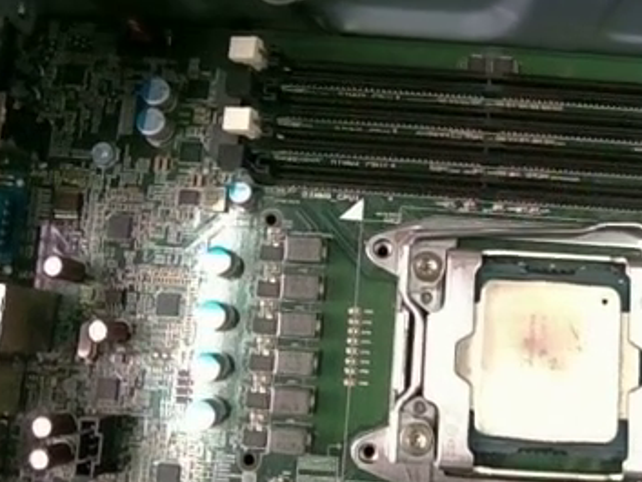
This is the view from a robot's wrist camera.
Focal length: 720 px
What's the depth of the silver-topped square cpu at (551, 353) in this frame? 18.7 cm.
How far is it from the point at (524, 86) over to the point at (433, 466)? 10.9 cm.
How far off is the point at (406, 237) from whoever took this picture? 20.1 cm.
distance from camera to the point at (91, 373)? 20.6 cm.
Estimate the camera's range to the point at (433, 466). 19.1 cm.
